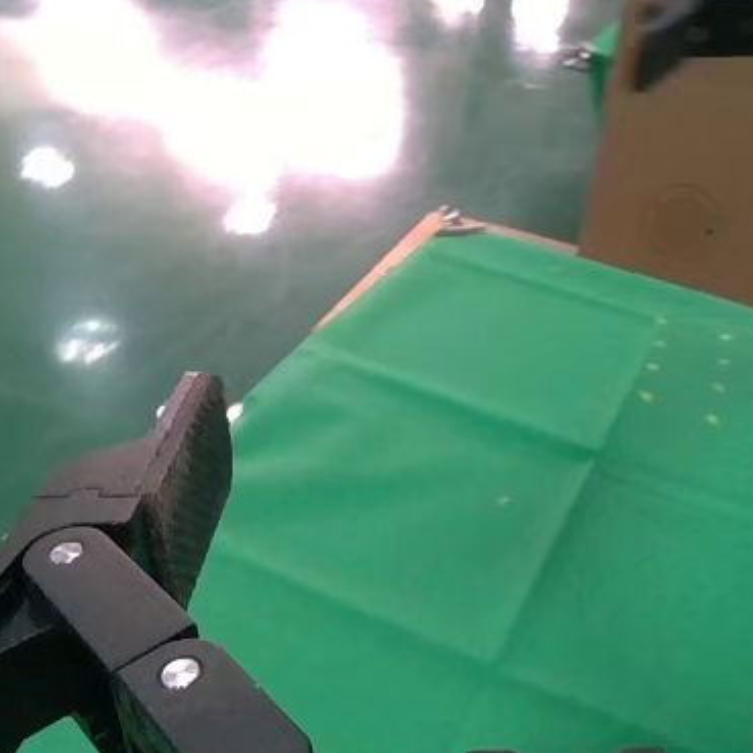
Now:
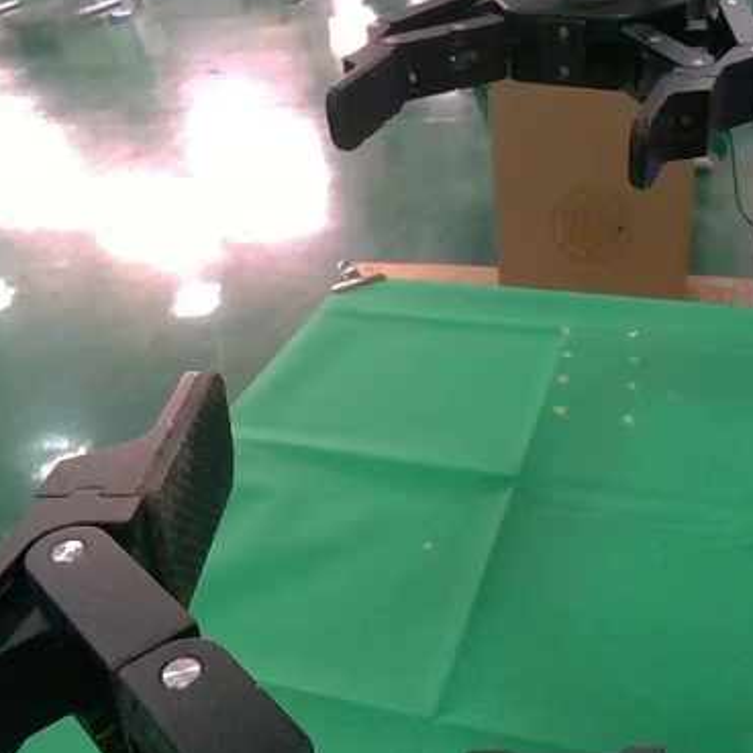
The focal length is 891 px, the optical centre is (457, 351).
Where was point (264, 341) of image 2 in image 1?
[334, 269]
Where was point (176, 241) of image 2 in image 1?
[241, 155]
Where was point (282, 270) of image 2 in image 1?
[356, 203]
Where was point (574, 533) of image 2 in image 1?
[648, 519]
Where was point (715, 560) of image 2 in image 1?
out of view
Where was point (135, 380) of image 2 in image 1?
[191, 282]
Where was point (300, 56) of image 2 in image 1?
out of view
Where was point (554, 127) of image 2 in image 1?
[665, 115]
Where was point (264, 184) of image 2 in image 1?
[346, 116]
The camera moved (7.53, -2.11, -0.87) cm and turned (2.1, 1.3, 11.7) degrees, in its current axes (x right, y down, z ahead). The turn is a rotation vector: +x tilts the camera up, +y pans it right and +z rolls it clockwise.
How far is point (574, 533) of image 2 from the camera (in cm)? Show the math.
Match in image 1: (648, 519)
Lens distortion: small
With the camera's turn undone = (648, 519) rotated by (-2.1, -1.3, -11.7) degrees = (662, 512)
Shift in x = 662 - 574 = 88 px
Pixels from centre = 662 - 457 = 205 px
Depth = (focal length · move right - pixels from centre · move ahead) / shift = (891 · 7.53 - 205 · (-0.87)) / 88 = (6709.23 - (-178.35)) / 88 = 6887.58 / 88 = 78.3 cm
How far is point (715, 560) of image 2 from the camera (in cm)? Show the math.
Match in image 1: out of view, so can't triangulate
Depth by eye ≈ 75.8 cm
